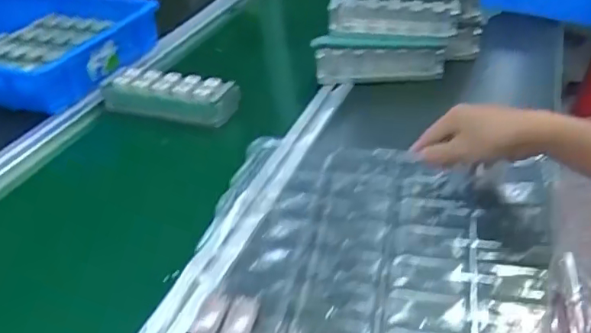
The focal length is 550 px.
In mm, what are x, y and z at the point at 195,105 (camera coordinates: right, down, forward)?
(-139, -85, 797)

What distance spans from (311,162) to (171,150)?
0.263 m

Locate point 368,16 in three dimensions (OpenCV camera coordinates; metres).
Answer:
(0.113, -0.230, 0.846)

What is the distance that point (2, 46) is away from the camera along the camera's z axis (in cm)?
92.3

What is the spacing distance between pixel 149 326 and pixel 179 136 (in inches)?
15.30

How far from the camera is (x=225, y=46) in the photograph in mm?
1425

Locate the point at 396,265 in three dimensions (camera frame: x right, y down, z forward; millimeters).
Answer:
(96, 94, 518)

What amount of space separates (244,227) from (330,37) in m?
0.381

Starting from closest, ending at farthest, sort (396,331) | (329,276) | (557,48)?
(396,331) → (329,276) → (557,48)

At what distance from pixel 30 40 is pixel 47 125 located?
19.1 cm

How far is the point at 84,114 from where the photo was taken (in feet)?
2.846

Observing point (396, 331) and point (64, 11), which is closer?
point (396, 331)

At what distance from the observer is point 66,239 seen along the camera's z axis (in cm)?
89.4

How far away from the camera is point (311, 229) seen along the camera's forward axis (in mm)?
581

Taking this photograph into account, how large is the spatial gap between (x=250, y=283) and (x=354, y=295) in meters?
0.100

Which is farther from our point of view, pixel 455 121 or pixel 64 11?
pixel 64 11

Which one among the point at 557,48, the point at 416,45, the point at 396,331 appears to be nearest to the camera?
the point at 396,331

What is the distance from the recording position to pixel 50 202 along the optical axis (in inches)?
34.43

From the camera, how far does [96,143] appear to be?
2.800ft

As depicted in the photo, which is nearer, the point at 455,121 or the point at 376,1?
the point at 455,121

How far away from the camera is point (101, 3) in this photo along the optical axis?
3.272 ft

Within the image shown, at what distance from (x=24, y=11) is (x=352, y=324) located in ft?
3.145

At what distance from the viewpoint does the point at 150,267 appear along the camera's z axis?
0.900 meters
